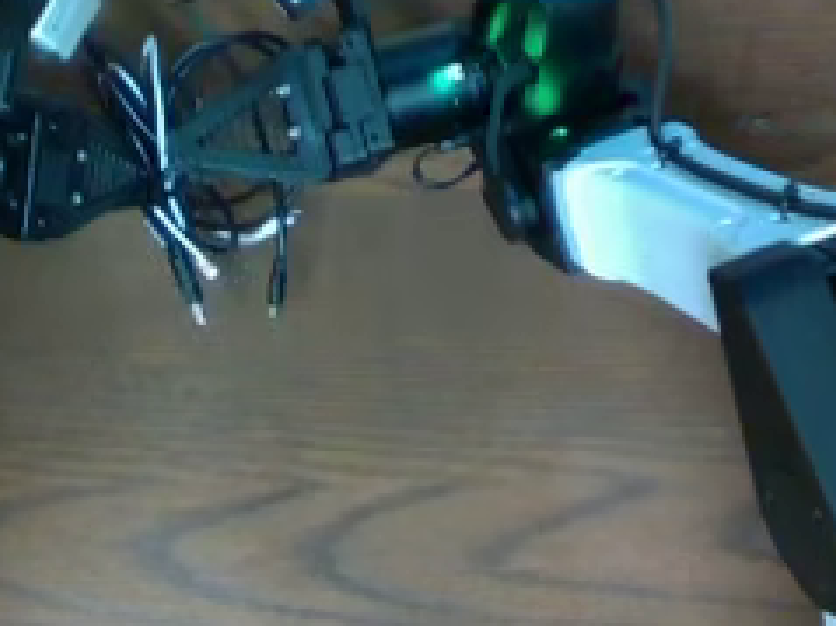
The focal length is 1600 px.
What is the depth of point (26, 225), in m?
0.730
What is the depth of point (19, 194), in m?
0.734
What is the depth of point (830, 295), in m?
0.525
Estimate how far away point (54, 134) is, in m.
0.727
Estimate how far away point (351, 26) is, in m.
0.739
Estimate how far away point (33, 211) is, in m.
0.730
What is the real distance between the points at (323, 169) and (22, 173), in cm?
14.4
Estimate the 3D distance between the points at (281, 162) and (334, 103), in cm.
4.1
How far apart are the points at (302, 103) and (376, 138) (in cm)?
5.3
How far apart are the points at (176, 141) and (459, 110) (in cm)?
13.8
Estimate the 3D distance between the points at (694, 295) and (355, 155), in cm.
17.7
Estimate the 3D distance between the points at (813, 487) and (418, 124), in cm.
29.9
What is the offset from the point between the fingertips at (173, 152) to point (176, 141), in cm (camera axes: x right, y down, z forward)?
0.2, -0.5, -0.4
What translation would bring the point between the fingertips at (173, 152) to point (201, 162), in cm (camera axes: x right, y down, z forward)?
1.4, 0.6, -0.6
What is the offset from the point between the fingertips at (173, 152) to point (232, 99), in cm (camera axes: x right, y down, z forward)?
2.9, -2.5, -0.9
